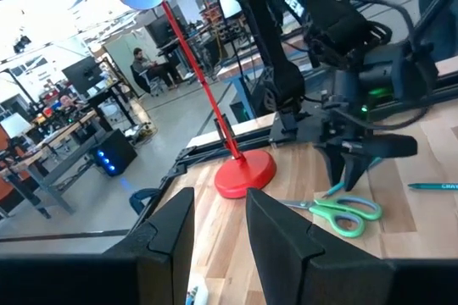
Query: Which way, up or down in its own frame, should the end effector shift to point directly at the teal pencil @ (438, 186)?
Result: The gripper should go down.
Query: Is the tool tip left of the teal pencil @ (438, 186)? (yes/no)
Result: Yes
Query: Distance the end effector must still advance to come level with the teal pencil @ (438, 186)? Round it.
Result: 0.26 m more.
